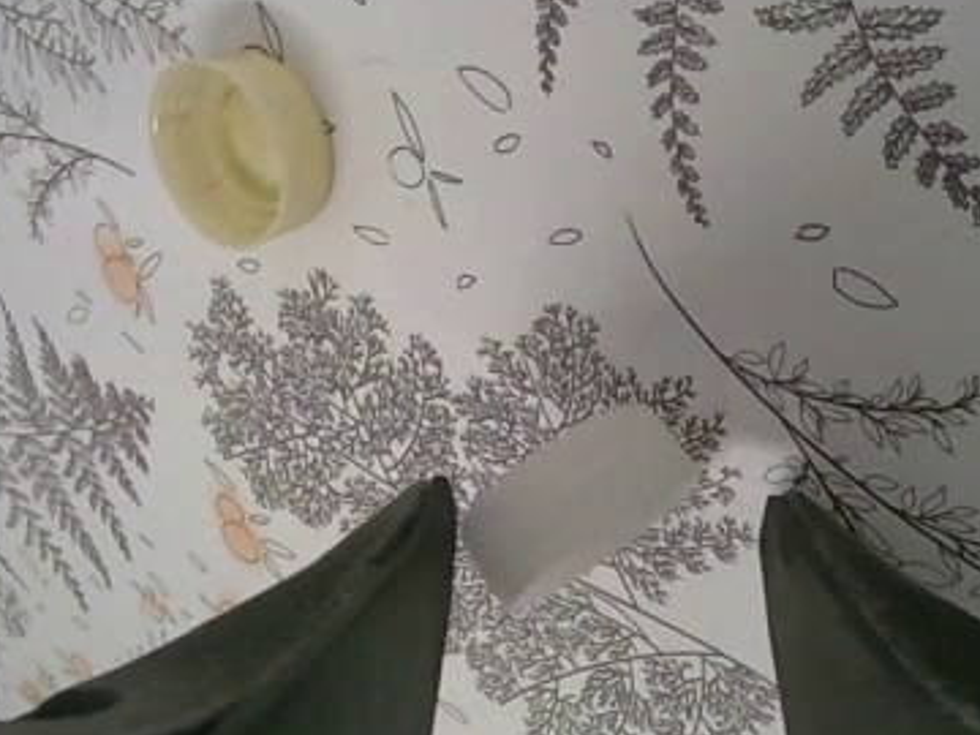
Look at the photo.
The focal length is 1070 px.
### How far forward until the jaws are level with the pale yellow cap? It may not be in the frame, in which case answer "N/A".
6.3cm forward.

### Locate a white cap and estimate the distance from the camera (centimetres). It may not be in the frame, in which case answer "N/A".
<570, 504>, 13.8cm

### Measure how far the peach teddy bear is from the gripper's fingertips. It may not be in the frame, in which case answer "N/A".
N/A

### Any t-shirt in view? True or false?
false

